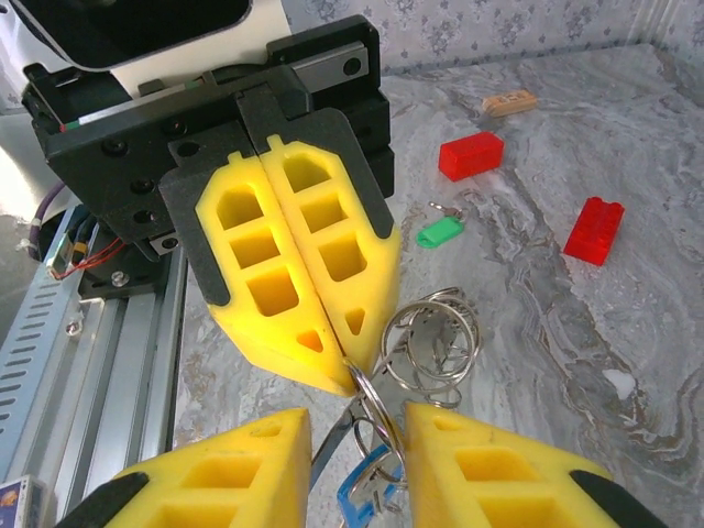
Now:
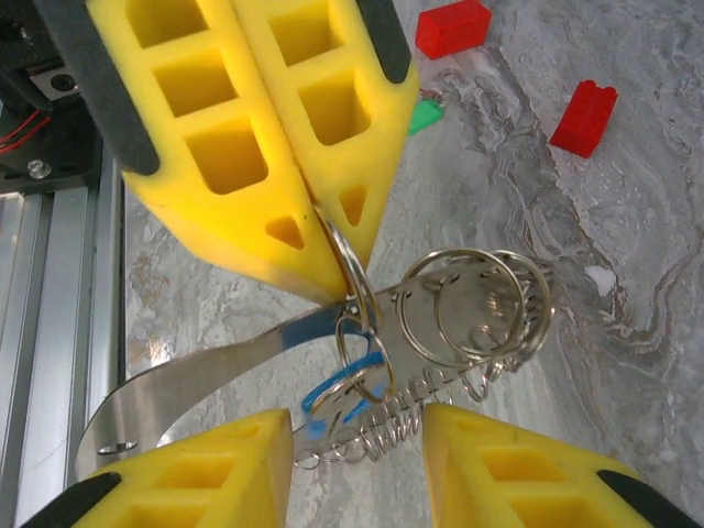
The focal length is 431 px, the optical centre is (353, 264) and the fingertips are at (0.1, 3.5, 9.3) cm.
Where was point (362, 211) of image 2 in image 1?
[362, 324]
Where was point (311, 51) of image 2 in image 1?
[327, 222]
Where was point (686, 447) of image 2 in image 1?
out of view
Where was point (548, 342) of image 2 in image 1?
[567, 445]
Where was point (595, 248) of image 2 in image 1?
[612, 351]
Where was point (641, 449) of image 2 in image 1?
out of view
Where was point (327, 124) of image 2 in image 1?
[337, 268]
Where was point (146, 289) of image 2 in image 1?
[196, 384]
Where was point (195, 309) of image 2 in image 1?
[236, 403]
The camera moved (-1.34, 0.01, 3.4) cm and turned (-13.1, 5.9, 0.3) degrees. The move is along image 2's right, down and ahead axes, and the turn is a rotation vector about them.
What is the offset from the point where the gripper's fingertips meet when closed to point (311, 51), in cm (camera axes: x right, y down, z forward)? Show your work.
Same point in image 1: (327, 222)
Lens distortion: small
Without the rotation = (327, 222) rotated by (13.1, -5.9, -0.3) degrees = (279, 117)
Disparity in y = 117 - 51 = 66 px
Pixels from centre = 117 - 264 = -147 px
Depth = (focal length × move down - pixels from centre × move ahead) / disparity = (431 × 0.01 - (-147) × 3.4) / 66 = (4.31 - (-499.8)) / 66 = 504.11 / 66 = 7.6 cm
Right of the camera = (x - centre x) × depth / focal length = (311 - 353) × 7.6 / 431 = -0.7 cm
Down from the camera = (y - centre y) × depth / focal length = (51 - 264) × 7.6 / 431 = -3.8 cm
From the fingertips = (right, down, depth) - fingertips = (-0.7, -3.8, 7.6) - (0.1, 3.5, 9.3) = (-0.8, -7.3, -1.7) cm
Between the fingers? no
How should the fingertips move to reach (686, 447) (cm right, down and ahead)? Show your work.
Same point in image 1: out of view, so can't triangulate
Depth ≈ 22.2 cm
Right of the camera ≈ 17.4 cm
Down from the camera ≈ 9.5 cm
From the fingertips = (right, down, depth) - fingertips = (17.4, 9.5, 22.2) - (0.1, 3.5, 9.3) = (17.3, 6.0, 12.9) cm
Between the fingers? no
